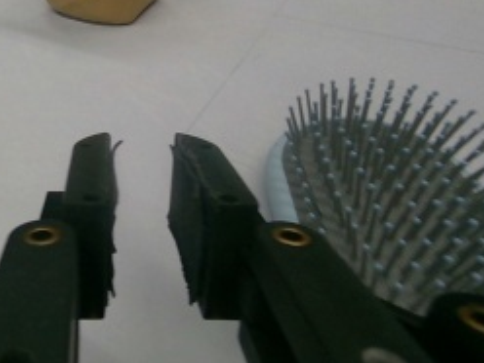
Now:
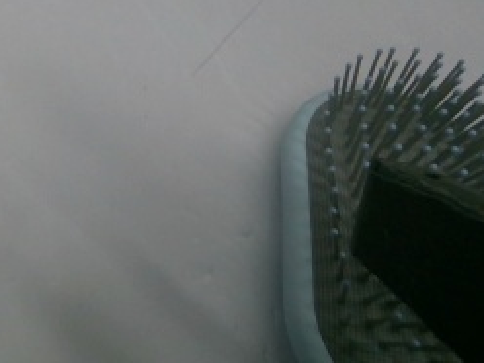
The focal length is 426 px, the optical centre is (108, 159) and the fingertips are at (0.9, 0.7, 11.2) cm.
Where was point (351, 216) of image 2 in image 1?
[333, 213]
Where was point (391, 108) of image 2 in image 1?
[341, 129]
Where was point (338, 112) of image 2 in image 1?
[302, 139]
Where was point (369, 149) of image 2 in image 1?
[331, 161]
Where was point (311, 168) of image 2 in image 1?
[290, 184]
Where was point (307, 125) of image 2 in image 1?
[281, 154]
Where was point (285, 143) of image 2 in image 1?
[268, 171]
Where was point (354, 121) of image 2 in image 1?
[315, 144]
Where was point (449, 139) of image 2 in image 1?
[396, 142]
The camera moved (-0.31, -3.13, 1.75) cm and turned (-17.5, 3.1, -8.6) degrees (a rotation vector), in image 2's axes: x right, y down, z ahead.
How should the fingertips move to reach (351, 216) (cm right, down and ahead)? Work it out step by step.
Same point in image 1: (333, 213)
Lens distortion: small
Without the rotation = (333, 213) rotated by (17.5, -3.1, 8.6) degrees = (303, 113)
Shift in y = 113 − 216 = -103 px
Pixels from centre = 113 − 159 = -46 px
Depth = (focal length × move down − pixels from centre × move ahead) / shift = (426 × (-3.13) − (-46) × 1.75) / (-103) = (-1333.38 − (-80.5)) / (-103) = -1252.88 / (-103) = 12.2 cm
Right of the camera = (x − centre x) × depth / focal length = (351 − 108) × 12.2 / 426 = 7.0 cm
Down from the camera = (y − centre y) × depth / focal length = (216 − 159) × 12.2 / 426 = 1.6 cm
From the fingertips = (right, down, depth) − fingertips = (7.0, 1.6, 12.2) − (0.9, 0.7, 11.2) = (6.1, 0.9, 1.0) cm
Would closing now pinch that exact spot? no
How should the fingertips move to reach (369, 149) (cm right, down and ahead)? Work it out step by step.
Same point in image 1: (331, 161)
Lens distortion: small
Without the rotation = (331, 161) rotated by (17.5, -3.1, 8.6) degrees = (316, 62)
Shift in y = 62 − 149 = -87 px
Pixels from centre = 62 − 159 = -97 px
Depth = (focal length × move down − pixels from centre × move ahead) / shift = (426 × (-3.13) − (-97) × 1.75) / (-87) = (-1333.38 − (-169.75)) / (-87) = -1163.63 / (-87) = 13.4 cm
Right of the camera = (x − centre x) × depth / focal length = (369 − 108) × 13.4 / 426 = 8.2 cm
Down from the camera = (y − centre y) × depth / focal length = (149 − 159) × 13.4 / 426 = -0.3 cm
From the fingertips = (right, down, depth) − fingertips = (8.2, -0.3, 13.4) − (0.9, 0.7, 11.2) = (7.3, -1.0, 2.2) cm
Would closing now pinch that exact spot? no
